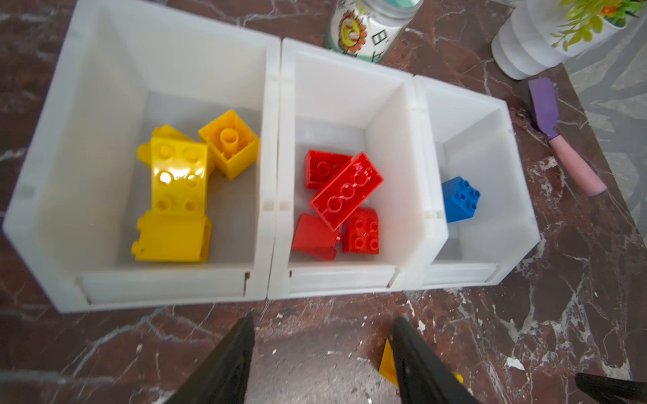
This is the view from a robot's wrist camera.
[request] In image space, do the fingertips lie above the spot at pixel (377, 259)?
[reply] no
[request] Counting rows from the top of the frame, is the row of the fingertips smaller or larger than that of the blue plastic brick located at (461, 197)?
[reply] larger
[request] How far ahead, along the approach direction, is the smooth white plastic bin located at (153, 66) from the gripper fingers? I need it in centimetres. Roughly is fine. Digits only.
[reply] 15
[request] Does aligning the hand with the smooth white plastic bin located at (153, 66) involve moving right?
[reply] no
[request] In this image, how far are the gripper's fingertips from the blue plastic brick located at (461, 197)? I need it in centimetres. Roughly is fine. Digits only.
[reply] 22
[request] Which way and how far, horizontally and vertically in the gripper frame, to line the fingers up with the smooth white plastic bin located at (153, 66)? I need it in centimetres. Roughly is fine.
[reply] left by 13; up by 10
